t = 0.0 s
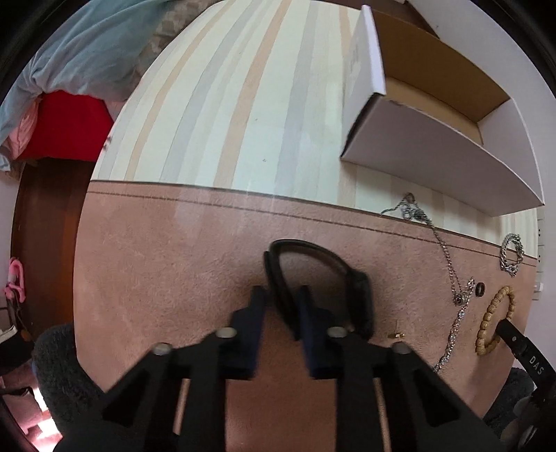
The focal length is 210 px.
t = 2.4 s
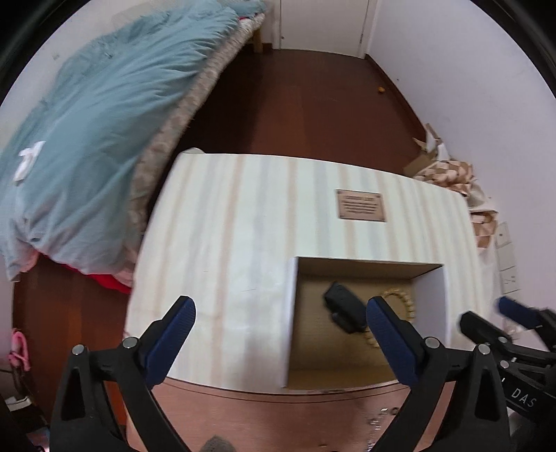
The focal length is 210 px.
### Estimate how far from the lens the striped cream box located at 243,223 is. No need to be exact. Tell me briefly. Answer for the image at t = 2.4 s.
Around 28 cm.

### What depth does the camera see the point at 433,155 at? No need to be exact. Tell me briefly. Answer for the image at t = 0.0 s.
Approximately 9 cm.

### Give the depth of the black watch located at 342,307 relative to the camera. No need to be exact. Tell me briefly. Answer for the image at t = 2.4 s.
Roughly 19 cm.

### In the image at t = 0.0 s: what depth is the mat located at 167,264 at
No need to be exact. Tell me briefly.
13 cm, roughly.

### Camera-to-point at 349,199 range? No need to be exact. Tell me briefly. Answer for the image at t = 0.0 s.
Somewhere near 13 cm.

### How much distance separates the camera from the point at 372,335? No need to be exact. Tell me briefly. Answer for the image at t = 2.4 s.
Approximately 22 cm.

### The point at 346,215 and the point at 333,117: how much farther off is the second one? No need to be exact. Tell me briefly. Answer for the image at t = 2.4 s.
by 75 cm

